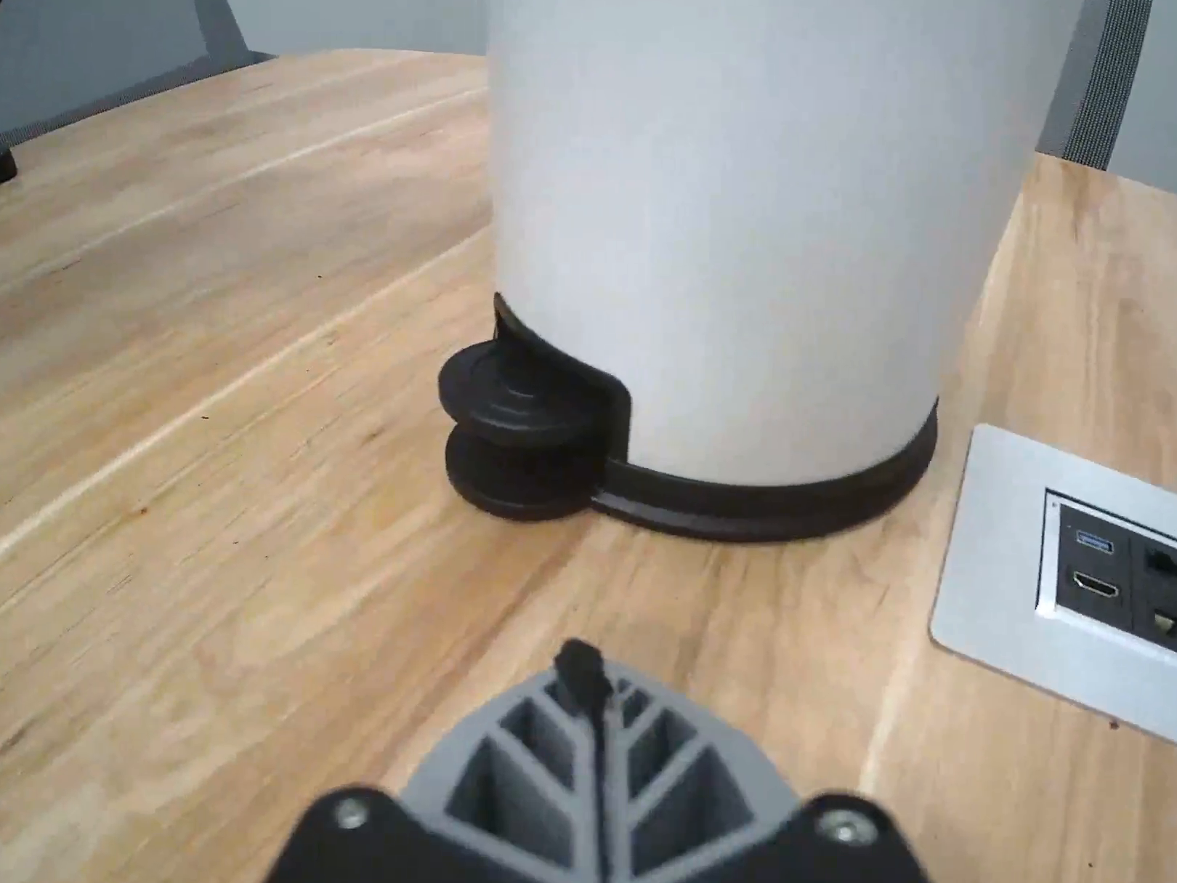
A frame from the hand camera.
Would the pedal make it through a 0.09 metres-wide passage? (Y/N)
Y
The pedal is how far from the camera? No need to be exact. Answer in a sentence.
In this image, the depth of the pedal is roughly 0.21 metres.
